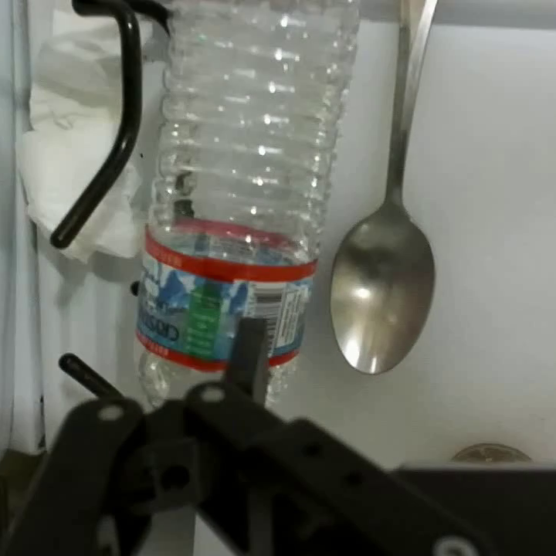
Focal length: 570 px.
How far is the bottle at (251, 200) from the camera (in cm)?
20.4
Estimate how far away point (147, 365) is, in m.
0.210
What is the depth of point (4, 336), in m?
0.292
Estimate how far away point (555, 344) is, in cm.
22.5
